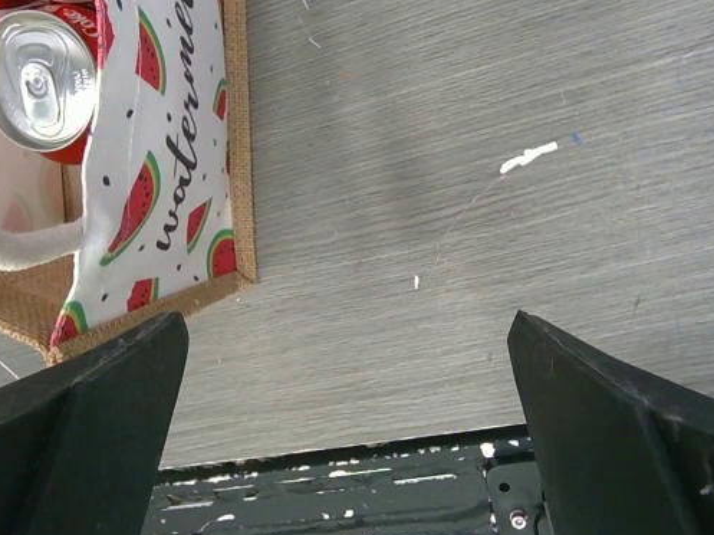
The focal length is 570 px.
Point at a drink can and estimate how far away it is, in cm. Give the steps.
Pixel: (38, 62)
Edges: (38, 9), (38, 151)
Apparent size = 151 − 9 = 142 px
True size ≈ 5.4 cm
Depth = focal length × true size / apparent size = 570 × 5.4 / 142 = 21.7 cm
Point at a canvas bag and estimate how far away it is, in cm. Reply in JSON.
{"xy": [22, 302], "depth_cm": 21.7}
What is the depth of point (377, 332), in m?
0.336
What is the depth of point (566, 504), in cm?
11.1
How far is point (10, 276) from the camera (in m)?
0.231
